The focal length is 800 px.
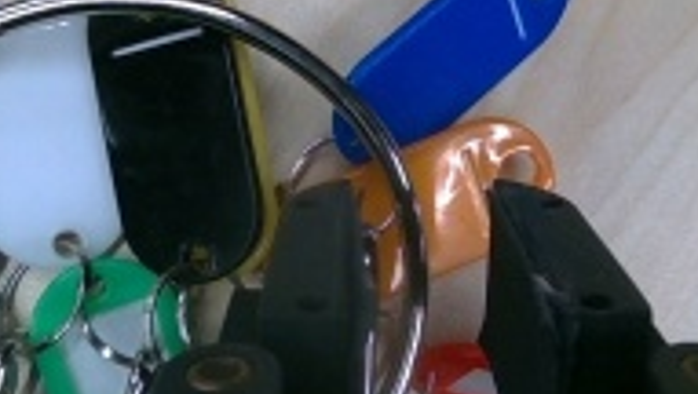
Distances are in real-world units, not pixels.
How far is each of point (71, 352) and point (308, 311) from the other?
57mm

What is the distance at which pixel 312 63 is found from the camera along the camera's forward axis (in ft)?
0.356

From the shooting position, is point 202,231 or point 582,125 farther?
point 582,125

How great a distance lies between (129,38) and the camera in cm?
11.3

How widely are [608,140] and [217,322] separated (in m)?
0.072

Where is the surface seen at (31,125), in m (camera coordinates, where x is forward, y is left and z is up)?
(0.113, 0.045, 0.010)

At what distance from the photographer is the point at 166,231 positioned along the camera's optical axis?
0.114 m

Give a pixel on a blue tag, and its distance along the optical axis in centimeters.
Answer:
(458, 34), 11.7 centimeters

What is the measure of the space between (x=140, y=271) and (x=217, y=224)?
0.014 meters

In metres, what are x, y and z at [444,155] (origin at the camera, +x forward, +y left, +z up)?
(0.122, -0.015, 0.006)

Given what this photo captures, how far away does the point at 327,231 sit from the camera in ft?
0.282

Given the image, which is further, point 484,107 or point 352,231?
point 484,107

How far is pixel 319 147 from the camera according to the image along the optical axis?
0.126 metres

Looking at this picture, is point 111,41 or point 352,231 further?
point 111,41

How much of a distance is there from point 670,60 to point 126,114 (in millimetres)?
92

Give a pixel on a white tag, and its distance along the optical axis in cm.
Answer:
(20, 125), 11.2 cm

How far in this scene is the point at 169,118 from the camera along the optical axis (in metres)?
0.113

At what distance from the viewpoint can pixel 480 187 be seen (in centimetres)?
12.4

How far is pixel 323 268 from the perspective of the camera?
0.080 meters

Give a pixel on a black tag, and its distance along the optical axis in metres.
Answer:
(177, 151), 0.113 metres
